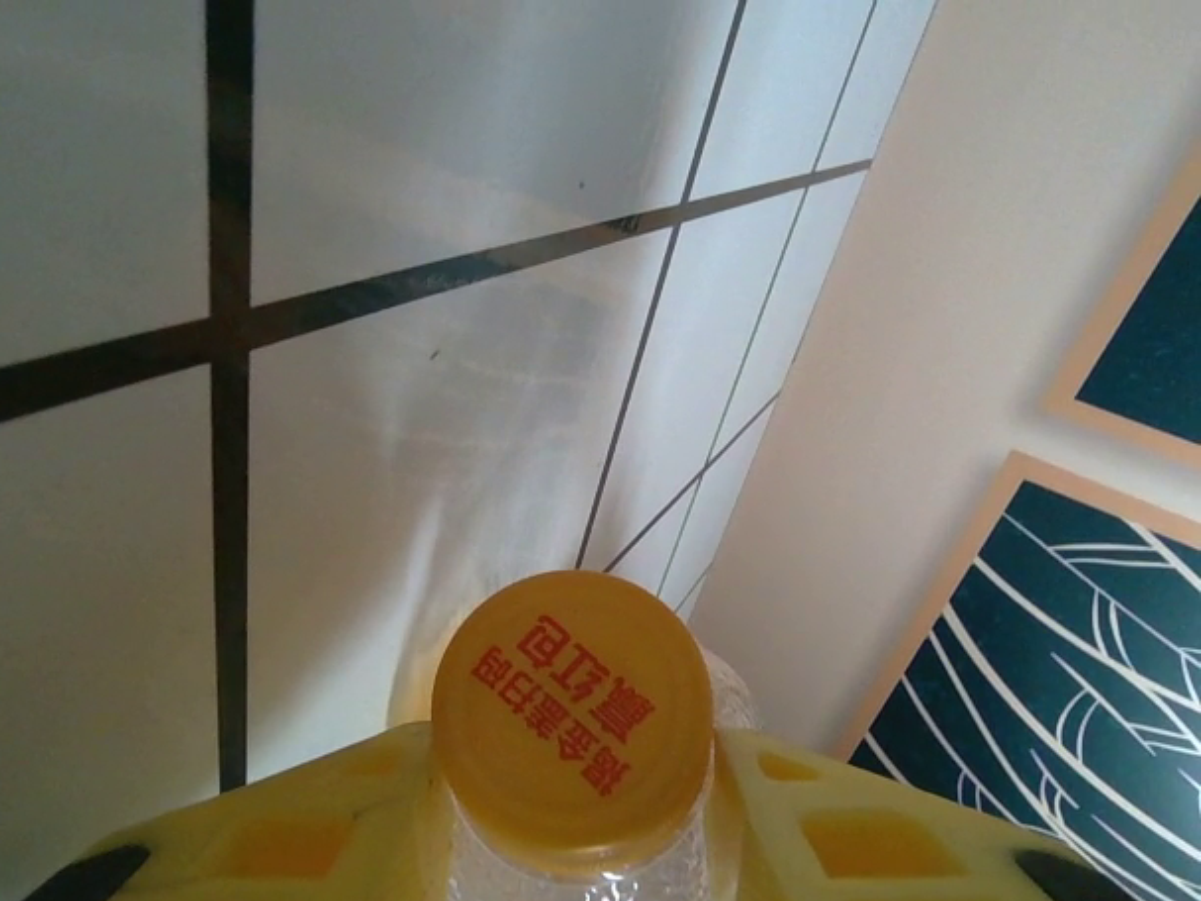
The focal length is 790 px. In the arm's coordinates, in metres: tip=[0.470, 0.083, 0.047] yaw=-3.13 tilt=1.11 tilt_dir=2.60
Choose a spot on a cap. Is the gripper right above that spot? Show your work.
Cap: pixel (568, 723)
Going straight down, the gripper lands at: (350, 630)
Offset right in the image ~ 0.001 m
Offset up in the image ~ 0.010 m (as if seen from straight overhead; perspective puts the point's pixel below the landing spot)
Image right, in the arm's axes = (cos(yaw), sin(yaw)) = (cos(-3.13), sin(-3.13)) = (-1.000, -0.012)
Image up, in the arm's axes = (-sin(yaw), cos(yaw)) = (0.012, -1.000)
Move = offset right * image right + offset up * image up = 0.001 * (-1.000, -0.012) + 0.010 * (0.012, -1.000) = (-0.001, -0.010) m
New position = tip + move = (0.470, 0.083) + (-0.001, -0.010) = (0.469, 0.073) m
Distance to move = sqrt((-0.001)**2 + (-0.010)**2) = 0.010 m
Lined up (within 0.02 m)? 0.010 < 0.02, so yes
